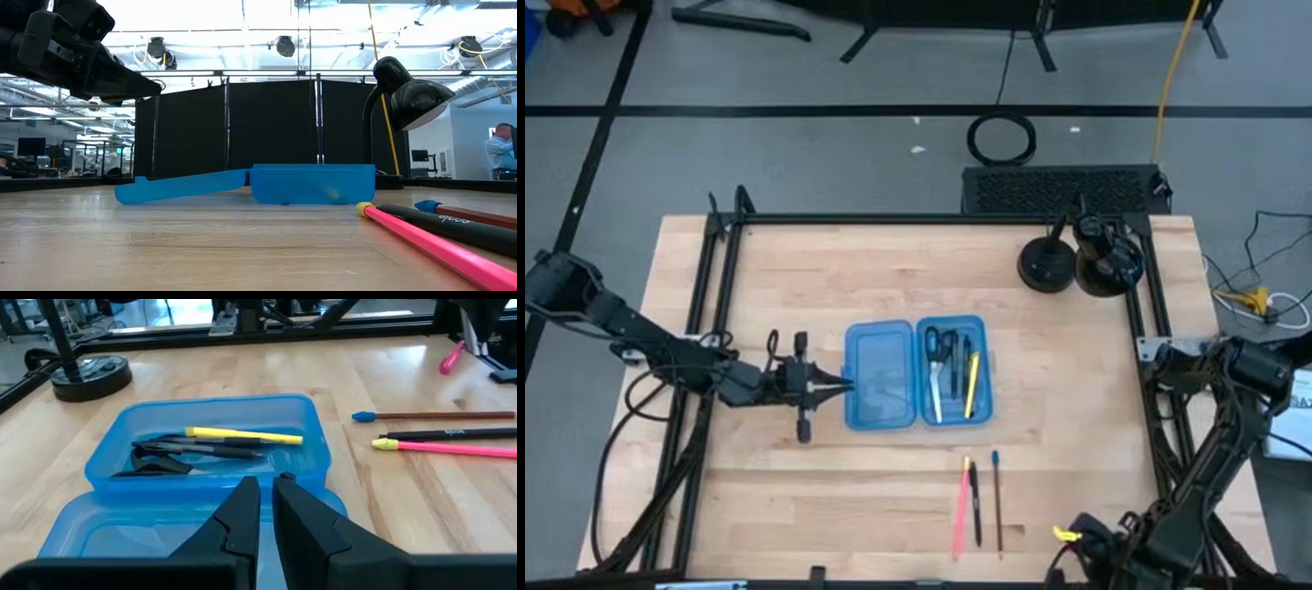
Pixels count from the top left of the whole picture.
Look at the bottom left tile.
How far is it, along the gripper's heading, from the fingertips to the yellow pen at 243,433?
About 9.1 inches.
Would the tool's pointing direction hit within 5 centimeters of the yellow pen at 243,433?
No.
